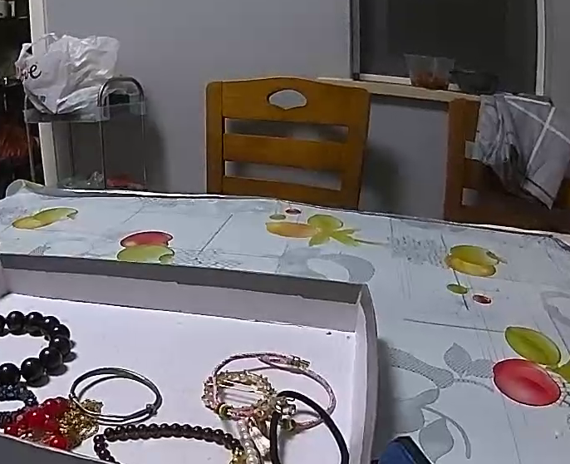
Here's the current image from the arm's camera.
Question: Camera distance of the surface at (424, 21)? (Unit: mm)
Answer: The surface at (424, 21) sits about 1296 millimetres away.

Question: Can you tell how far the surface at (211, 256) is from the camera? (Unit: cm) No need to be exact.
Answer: Estimated at 48 centimetres.

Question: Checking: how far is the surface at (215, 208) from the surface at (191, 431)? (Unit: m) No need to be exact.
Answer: 0.41 metres

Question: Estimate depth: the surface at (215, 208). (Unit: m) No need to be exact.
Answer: 0.62 metres or so.

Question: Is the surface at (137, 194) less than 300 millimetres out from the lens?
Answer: No.

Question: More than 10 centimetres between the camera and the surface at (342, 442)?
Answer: Yes.

